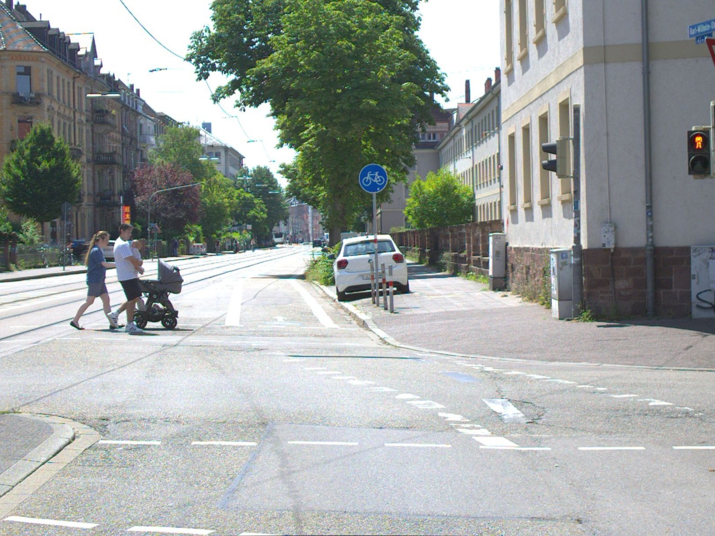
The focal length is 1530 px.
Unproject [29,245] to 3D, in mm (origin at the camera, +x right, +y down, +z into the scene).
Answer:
(-16254, -1083, 75596)

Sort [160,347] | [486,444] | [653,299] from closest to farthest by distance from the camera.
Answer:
1. [486,444]
2. [160,347]
3. [653,299]

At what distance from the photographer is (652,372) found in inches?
701

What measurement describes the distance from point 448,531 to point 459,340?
47.7 feet

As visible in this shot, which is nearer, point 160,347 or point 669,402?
point 669,402

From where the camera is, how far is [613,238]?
23.2 metres

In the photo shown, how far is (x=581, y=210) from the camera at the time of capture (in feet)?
83.1

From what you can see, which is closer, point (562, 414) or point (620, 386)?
point (562, 414)

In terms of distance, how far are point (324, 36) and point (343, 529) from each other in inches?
1749

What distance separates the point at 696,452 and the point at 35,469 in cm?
469

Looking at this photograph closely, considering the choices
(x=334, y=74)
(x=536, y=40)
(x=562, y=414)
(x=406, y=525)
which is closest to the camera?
(x=406, y=525)

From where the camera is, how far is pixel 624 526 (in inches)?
330

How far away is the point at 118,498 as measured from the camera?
29.7ft

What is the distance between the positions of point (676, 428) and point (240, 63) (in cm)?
5222

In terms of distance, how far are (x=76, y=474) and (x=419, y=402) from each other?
4.61 m

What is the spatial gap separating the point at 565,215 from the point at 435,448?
53.9 ft

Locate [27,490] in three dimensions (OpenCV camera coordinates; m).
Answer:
(-1.99, 1.33, 9.20)

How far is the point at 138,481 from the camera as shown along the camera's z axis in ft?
31.7

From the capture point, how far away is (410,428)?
40.4ft

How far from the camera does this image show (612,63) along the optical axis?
75.9 ft

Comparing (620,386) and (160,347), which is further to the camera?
(160,347)

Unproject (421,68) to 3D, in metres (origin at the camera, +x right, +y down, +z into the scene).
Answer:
(2.60, -8.09, 62.30)

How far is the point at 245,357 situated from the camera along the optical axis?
19.5 meters
